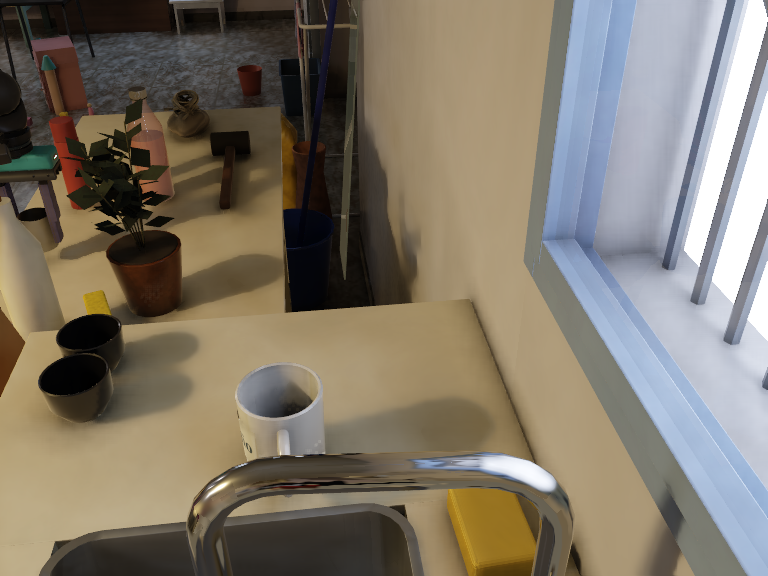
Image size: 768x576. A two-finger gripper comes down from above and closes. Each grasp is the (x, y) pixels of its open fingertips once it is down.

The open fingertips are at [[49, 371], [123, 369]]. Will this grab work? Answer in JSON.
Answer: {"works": true}

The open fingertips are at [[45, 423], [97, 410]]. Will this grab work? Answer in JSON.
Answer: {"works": false, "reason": "finger_hits_object"}

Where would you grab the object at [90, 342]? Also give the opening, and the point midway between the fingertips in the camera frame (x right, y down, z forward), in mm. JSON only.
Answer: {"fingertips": [[53, 357], [122, 366]], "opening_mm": 86, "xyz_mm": [-341, 85, 833]}

